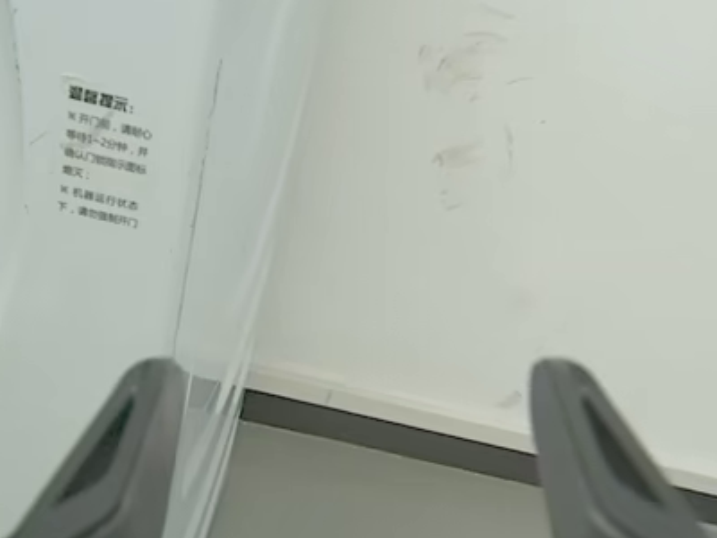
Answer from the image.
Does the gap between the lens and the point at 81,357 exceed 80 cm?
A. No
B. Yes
A

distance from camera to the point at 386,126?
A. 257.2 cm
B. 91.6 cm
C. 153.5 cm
B

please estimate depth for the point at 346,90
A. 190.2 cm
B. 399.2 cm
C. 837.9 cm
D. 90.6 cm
D

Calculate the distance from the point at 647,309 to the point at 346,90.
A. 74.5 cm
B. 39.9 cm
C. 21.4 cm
B

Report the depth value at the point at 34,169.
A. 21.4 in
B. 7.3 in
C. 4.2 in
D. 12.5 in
D

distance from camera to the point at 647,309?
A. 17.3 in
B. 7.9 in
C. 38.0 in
C

